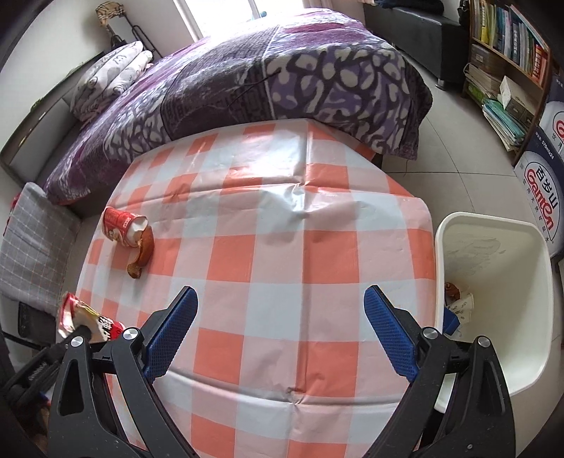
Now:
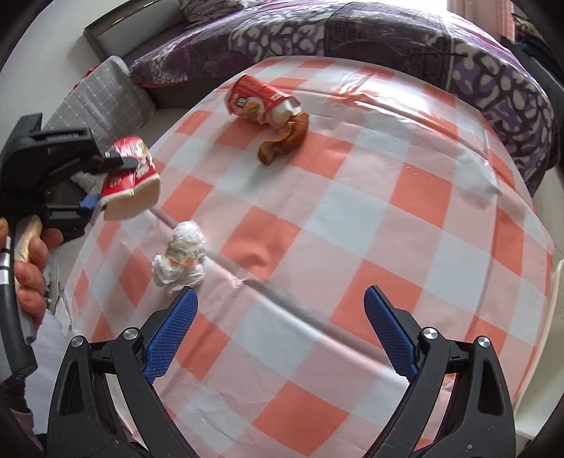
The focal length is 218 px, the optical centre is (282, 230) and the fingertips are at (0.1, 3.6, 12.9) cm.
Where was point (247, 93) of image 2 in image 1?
[111, 225]
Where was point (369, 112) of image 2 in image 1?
[188, 201]
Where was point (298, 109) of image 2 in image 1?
[145, 222]
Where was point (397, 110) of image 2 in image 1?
[207, 186]
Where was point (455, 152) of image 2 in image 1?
[256, 200]
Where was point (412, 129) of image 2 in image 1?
[218, 201]
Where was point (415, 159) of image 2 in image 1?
[223, 229]
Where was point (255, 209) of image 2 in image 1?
[141, 313]
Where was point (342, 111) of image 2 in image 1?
[171, 210]
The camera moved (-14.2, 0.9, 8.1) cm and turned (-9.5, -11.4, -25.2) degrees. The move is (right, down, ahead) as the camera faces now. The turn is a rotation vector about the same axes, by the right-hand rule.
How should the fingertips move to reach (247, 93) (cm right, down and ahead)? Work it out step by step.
In image 1: (111, 225)
Lens distortion: too large to triangulate
Depth by eye ≈ 23.2 cm
Right of the camera ≈ -4.3 cm
Down from the camera ≈ -17.3 cm
From the fingertips = (right, down, depth) - fingertips = (-4.3, -17.3, 23.2) - (0.1, 3.6, 12.9) = (-4.4, -20.9, 10.3) cm
Between the fingers? no
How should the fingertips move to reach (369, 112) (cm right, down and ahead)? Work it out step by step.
In image 1: (188, 201)
Lens distortion: too large to triangulate
Depth by eye ≈ 21.7 cm
Right of the camera ≈ 10.5 cm
Down from the camera ≈ -14.1 cm
From the fingertips = (right, down, depth) - fingertips = (10.5, -14.1, 21.7) - (0.1, 3.6, 12.9) = (10.4, -17.7, 8.8) cm
Between the fingers? no
